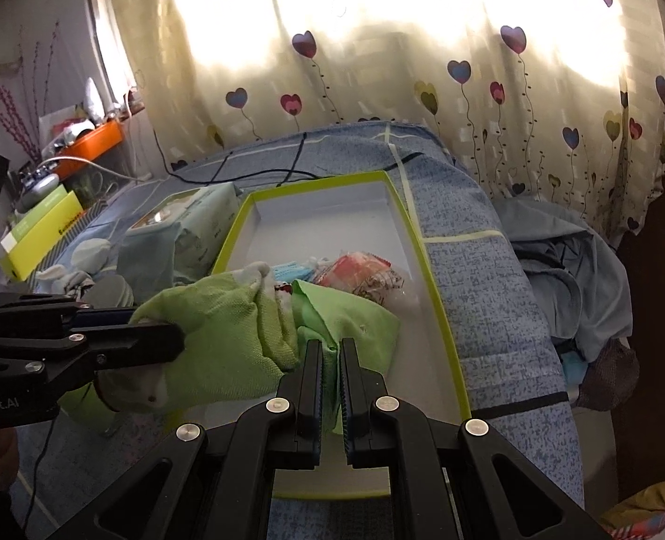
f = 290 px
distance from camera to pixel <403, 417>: 2.8in.
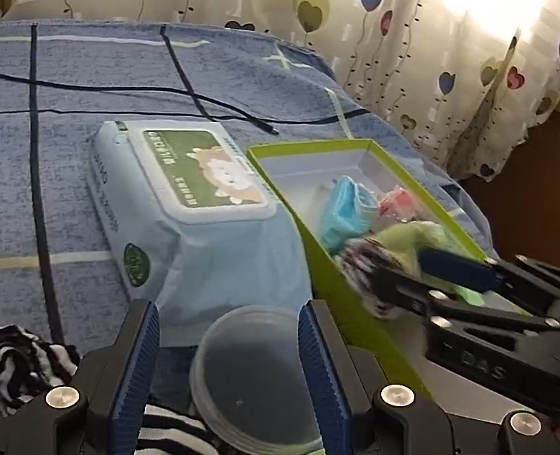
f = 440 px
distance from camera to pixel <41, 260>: 9.2in.
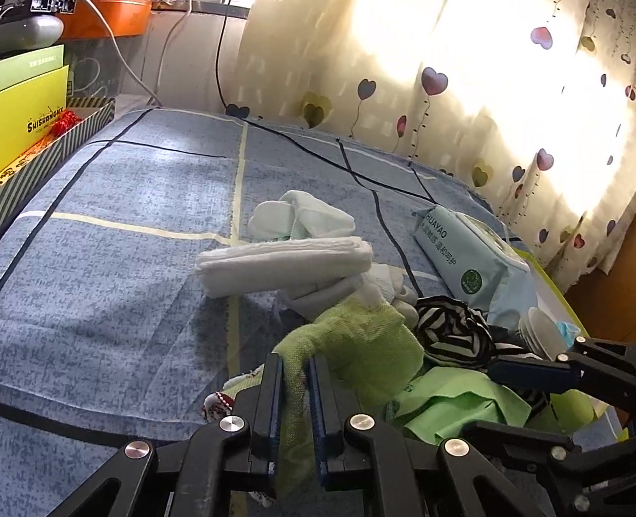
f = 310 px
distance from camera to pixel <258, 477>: 2.3in.
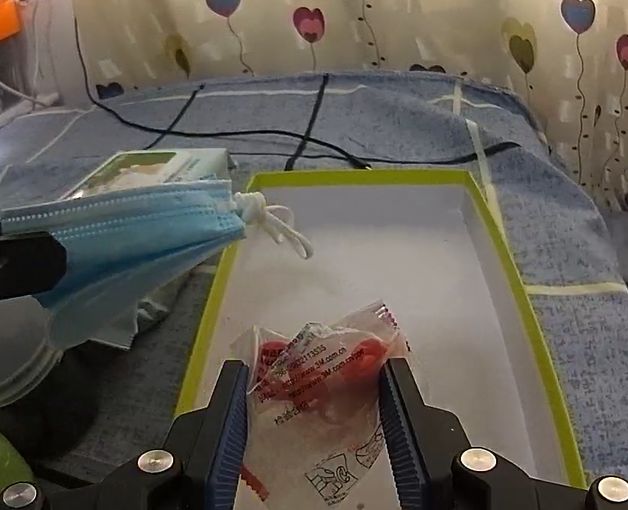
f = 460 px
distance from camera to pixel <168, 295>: 10.1in.
